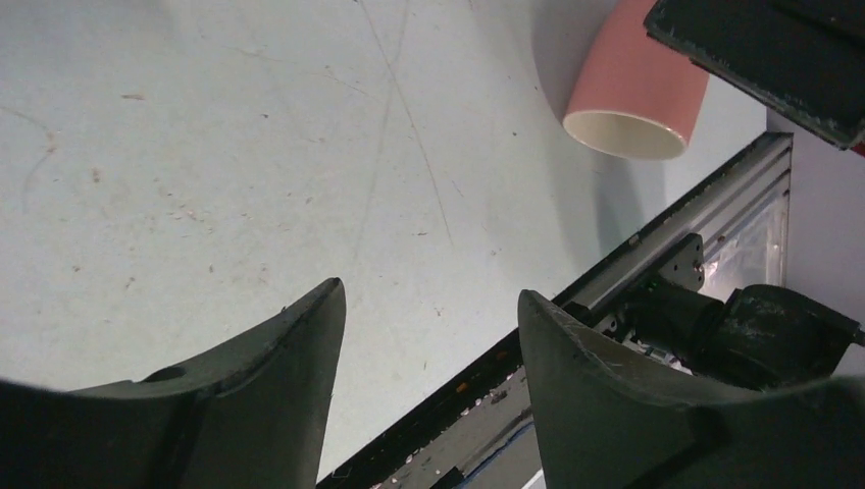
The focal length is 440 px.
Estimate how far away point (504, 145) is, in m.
0.301
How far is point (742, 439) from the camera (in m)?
0.046
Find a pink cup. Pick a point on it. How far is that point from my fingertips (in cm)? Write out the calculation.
Where the fingertips would meet: at (430, 298), depth: about 14.9 cm
Pink cup: at (634, 104), depth: about 26.7 cm
Forward = object depth - fingertip depth = 26.7 - 14.9 = 11.8 cm
Right of the fingertips: about 12.4 cm
Down from the fingertips: about -10.5 cm
Distance = sqrt(forward^2 + right^2 + down^2) = sqrt(11.8^2 + 12.4^2 + (-10.5)^2) = 20.1 cm
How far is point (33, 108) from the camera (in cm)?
17.1
